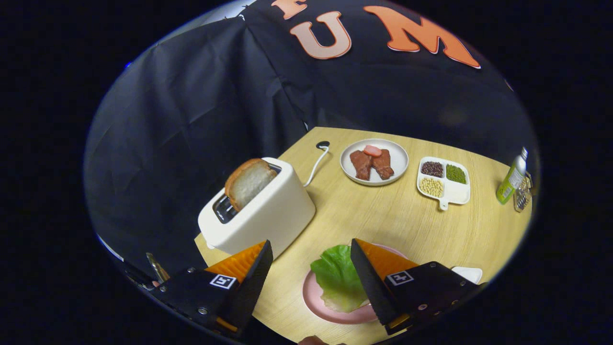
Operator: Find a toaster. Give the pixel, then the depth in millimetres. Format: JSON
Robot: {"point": [261, 211], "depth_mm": 228}
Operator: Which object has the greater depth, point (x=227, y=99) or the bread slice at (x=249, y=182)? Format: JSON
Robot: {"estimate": "point (x=227, y=99)"}
